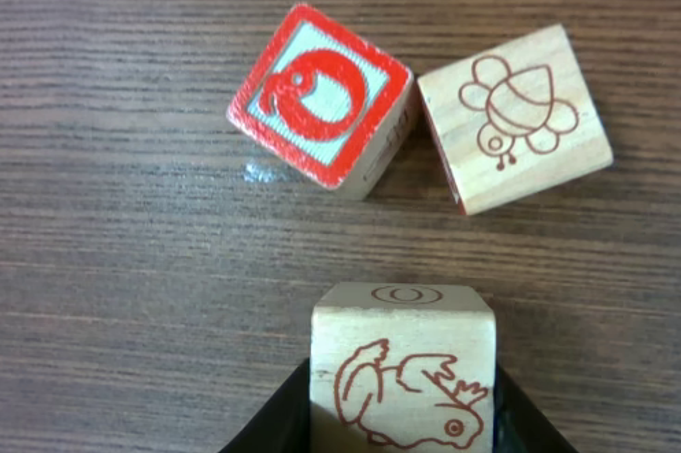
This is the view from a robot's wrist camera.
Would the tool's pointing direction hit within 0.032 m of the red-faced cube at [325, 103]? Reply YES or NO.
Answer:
NO.
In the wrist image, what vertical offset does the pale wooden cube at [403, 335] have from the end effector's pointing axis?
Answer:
Up 0.023 m.
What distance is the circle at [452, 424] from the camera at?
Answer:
0.073 m.
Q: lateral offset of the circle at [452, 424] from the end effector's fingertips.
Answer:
Right 0.009 m.
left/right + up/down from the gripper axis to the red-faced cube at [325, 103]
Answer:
Left 0.016 m and up 0.054 m.
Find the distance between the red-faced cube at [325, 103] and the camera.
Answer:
0.091 m.
